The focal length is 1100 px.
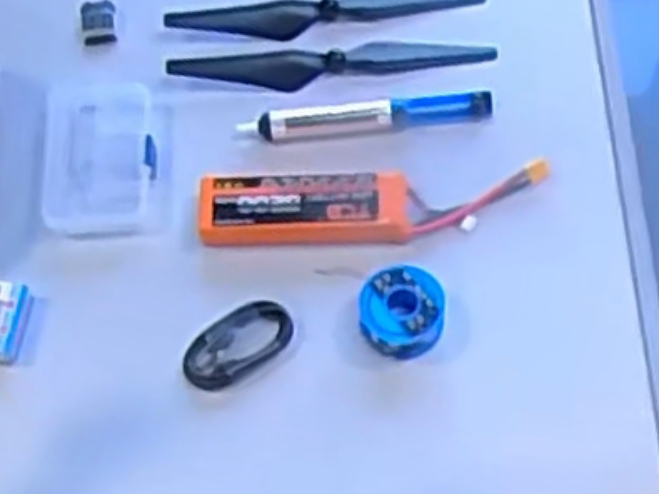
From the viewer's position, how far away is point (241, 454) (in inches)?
26.86

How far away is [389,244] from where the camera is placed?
2.422ft

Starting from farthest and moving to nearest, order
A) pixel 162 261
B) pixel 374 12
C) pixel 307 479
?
pixel 374 12
pixel 162 261
pixel 307 479

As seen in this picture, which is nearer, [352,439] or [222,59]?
[352,439]

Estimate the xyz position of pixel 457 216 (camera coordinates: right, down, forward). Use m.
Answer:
(0.088, -0.021, 0.753)

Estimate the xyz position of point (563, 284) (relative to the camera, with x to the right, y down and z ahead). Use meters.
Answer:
(0.160, 0.025, 0.738)

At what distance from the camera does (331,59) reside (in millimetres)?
809

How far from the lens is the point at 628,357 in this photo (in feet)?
2.346

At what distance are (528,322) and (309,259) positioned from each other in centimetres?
15.2

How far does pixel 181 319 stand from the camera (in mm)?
720

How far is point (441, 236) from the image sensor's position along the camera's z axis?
0.747 m

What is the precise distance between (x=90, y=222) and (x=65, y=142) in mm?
80

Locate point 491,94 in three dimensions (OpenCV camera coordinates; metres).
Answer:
(0.115, -0.109, 0.777)

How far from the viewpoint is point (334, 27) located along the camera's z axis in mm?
812

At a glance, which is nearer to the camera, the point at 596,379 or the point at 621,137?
the point at 596,379

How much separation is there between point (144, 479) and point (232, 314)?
11.7 centimetres

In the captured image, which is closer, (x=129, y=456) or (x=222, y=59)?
(x=129, y=456)

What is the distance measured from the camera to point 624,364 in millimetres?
713

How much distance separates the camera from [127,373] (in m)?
0.708

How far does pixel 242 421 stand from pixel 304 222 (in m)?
0.139

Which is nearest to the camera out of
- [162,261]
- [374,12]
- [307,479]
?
[307,479]

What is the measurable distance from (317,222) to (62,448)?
214 millimetres
